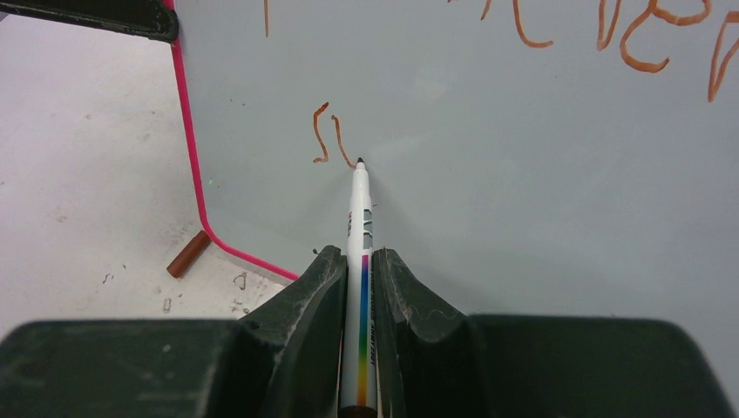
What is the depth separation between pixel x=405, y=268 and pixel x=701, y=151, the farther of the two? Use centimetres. 2.4
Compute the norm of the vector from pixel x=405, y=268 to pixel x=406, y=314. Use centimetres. 3.7
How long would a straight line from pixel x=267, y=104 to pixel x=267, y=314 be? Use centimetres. 15.2
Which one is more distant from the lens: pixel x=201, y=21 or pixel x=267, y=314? pixel x=201, y=21
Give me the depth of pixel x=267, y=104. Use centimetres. 20.5
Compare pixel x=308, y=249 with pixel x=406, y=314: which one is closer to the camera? pixel x=406, y=314
